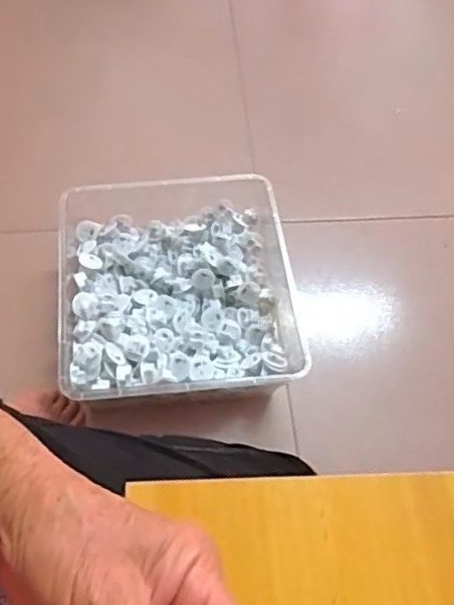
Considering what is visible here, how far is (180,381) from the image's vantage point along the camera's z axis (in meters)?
0.783

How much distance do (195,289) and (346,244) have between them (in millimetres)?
292

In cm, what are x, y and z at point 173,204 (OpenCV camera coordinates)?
(-8.1, -14.8, 91.5)

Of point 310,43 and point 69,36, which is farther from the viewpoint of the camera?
point 310,43

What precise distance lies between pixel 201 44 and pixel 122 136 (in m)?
0.330

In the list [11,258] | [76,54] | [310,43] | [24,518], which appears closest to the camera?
[24,518]

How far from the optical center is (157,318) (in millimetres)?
875

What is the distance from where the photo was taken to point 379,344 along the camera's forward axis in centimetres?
103.5

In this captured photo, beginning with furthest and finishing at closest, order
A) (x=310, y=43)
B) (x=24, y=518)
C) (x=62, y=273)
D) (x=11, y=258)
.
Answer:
1. (x=310, y=43)
2. (x=11, y=258)
3. (x=62, y=273)
4. (x=24, y=518)

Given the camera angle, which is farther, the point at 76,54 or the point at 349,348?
the point at 76,54

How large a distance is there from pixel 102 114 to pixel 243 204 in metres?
0.505

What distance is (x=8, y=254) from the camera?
3.157 ft

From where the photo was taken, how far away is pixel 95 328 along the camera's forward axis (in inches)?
31.76

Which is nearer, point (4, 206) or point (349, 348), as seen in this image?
point (349, 348)

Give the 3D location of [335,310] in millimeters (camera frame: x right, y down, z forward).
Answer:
(171, 6, 1047)

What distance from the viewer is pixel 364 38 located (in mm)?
1494

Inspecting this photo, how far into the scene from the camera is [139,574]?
261mm

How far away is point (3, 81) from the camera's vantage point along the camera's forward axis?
1.285 m

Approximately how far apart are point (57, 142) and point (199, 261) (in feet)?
1.920

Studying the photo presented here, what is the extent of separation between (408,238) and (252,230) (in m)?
0.285

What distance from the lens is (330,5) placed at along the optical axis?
56.17 inches

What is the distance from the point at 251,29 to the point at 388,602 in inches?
58.29

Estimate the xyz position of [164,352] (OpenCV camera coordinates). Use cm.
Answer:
(-8.4, 6.1, 82.9)
